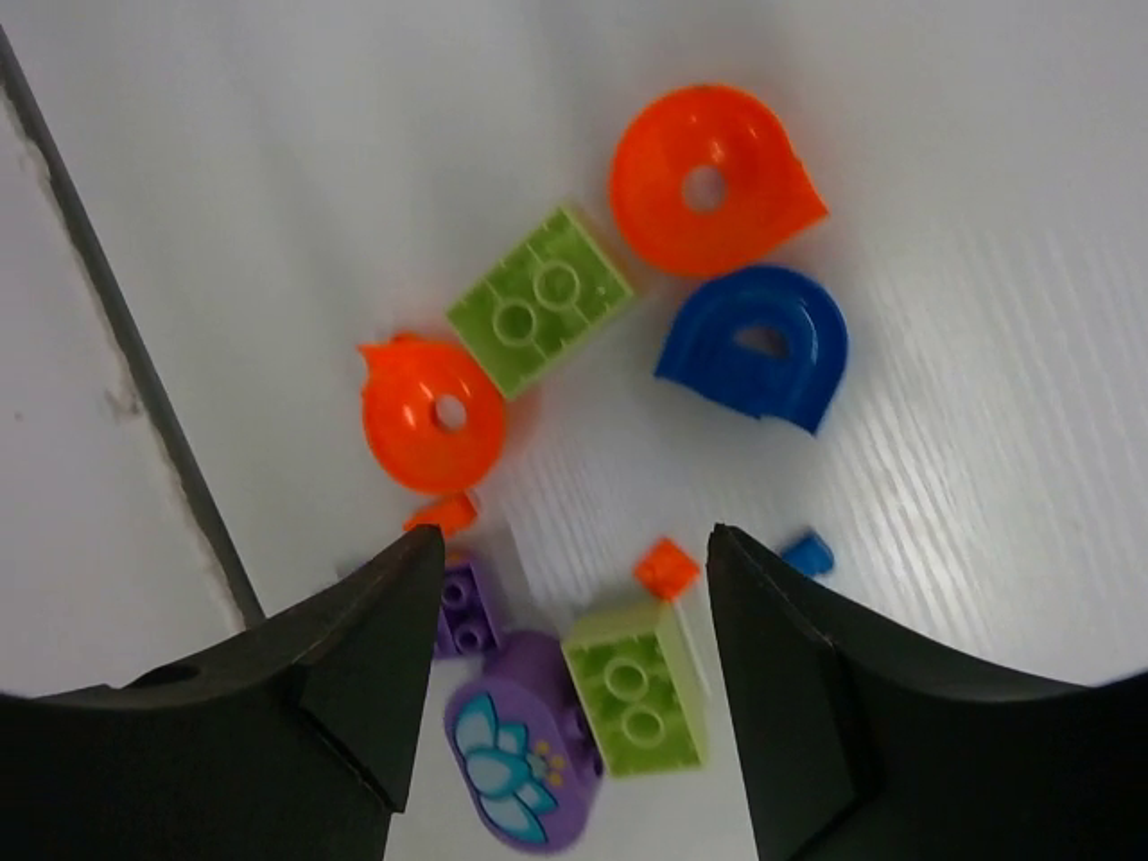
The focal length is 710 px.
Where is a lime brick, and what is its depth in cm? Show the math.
Pixel: (634, 684)
Opposite edges: (612, 608), (670, 773)
Size in the image = √((670 - 612)² + (773 - 608)²) = 175 px
Real size ≈ 5.2 cm
Distance = focal length · real size / size in the image = 710 · 5.2 / 175 = 21.1 cm
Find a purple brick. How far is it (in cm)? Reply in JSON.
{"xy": [467, 607], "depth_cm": 22.6}
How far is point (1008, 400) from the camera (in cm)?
18.7
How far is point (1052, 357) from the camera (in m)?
0.183
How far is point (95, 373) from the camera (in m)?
0.260
